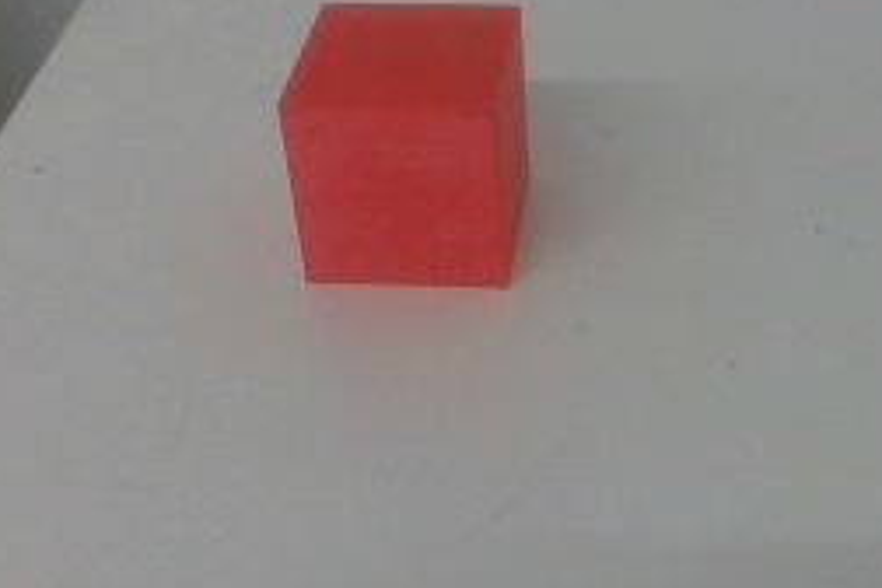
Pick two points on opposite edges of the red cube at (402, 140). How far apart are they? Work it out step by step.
Actual span ≈ 6.8 cm
Endpoints: (402, 5), (402, 285)
Span in the image = 285 - 5 = 280 px
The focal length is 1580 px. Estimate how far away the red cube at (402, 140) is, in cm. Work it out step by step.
Distance from the camera = focal length * actual span / span in the image = 1580 * 6.8 / 280 = 38.4 cm
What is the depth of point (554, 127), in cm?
44.0
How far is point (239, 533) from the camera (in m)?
0.32
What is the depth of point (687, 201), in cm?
40.7
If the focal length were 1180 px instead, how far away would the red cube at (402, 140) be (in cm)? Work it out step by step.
Distance from the camera = focal length * actual span / span in the image = 1180 * 6.8 / 280 = 28.7 cm
